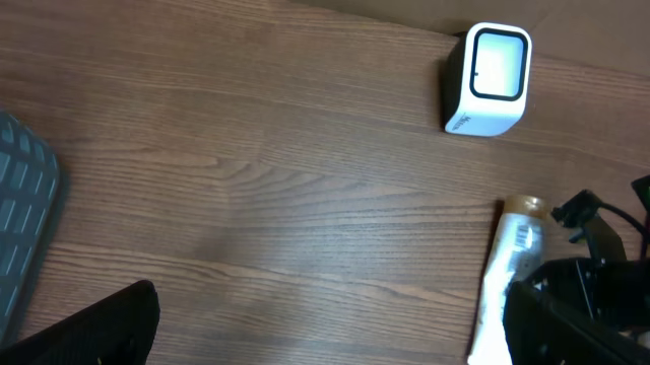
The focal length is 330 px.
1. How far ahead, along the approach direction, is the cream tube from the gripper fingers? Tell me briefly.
25.1 cm forward.
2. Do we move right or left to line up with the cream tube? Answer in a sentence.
Pretty sure it's right.
